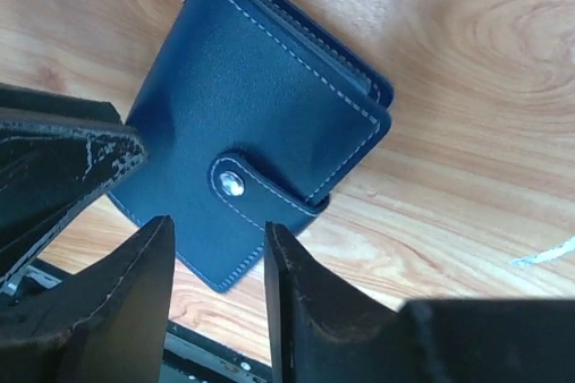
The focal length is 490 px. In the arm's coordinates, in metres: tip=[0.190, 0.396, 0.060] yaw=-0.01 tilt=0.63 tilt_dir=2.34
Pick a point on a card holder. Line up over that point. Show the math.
Card holder: at (260, 119)
Going straight down, the gripper lands at: (248, 198)
Error right in the picture ≈ 0.004 m
Error up in the picture ≈ 0.028 m
Picture right, in the arm's axes = (cos(yaw), sin(yaw)) = (cos(-0.01), sin(-0.01)) = (1.000, -0.010)
Picture up, in the arm's axes = (-sin(yaw), cos(yaw)) = (0.010, 1.000)
Move = error right × picture right + error up × picture up = 0.004 × (1.000, -0.010) + 0.028 × (0.010, 1.000) = (0.004, 0.028) m
Target = tip + move = (0.190, 0.396) + (0.004, 0.028) = (0.194, 0.424) m
Length of the move = √(0.004² + 0.028²) = 0.028 m
Lined up already (within 0.02 m)? 0.028 ≥ 0.02, so no
